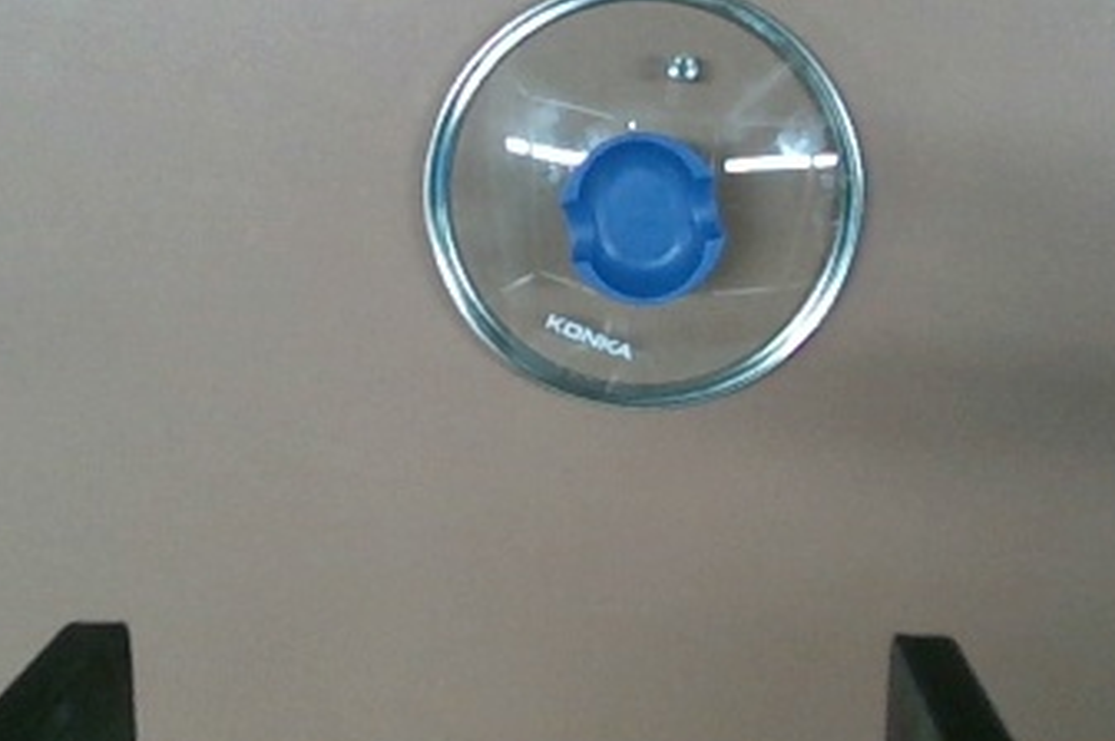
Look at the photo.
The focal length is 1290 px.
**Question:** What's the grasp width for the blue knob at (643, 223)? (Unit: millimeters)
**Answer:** 53mm

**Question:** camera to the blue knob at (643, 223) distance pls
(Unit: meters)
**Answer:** 0.456m

